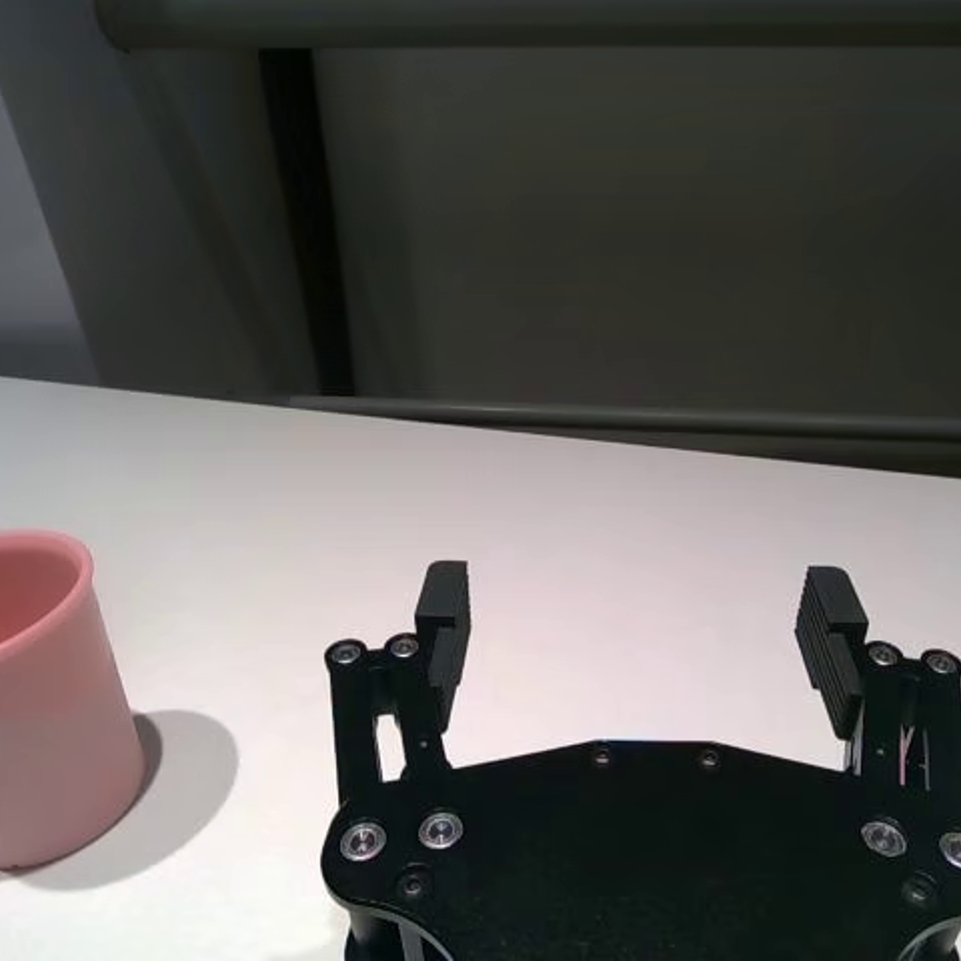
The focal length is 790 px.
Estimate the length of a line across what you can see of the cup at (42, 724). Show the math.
Real span ≈ 10.1 cm
Edges: (42, 531), (42, 865)
Span in the image = 865 - 531 = 334 px
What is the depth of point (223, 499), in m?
0.421
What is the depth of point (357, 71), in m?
0.802
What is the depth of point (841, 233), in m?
0.820
